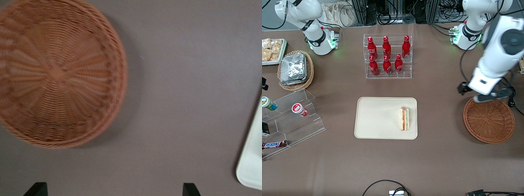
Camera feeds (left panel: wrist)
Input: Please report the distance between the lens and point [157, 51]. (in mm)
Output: 468 mm
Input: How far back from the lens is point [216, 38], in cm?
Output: 45.5 cm
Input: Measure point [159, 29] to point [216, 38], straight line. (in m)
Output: 0.113 m
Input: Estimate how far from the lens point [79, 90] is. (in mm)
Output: 476 mm
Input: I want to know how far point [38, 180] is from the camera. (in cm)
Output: 52.5 cm
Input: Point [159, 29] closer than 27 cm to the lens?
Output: No
